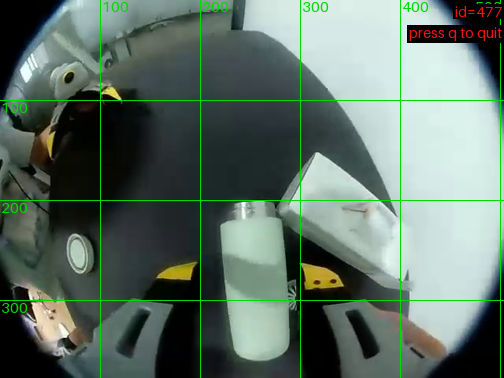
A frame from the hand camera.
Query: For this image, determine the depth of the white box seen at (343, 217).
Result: 136 mm
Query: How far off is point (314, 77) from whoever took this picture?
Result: 310 mm
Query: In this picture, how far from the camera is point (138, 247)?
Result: 166 mm
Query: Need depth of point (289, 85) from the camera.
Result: 285 mm
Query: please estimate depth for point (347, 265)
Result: 185 mm
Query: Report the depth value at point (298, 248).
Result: 188 mm
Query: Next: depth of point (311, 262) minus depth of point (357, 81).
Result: -35 mm
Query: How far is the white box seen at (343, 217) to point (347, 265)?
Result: 106 mm
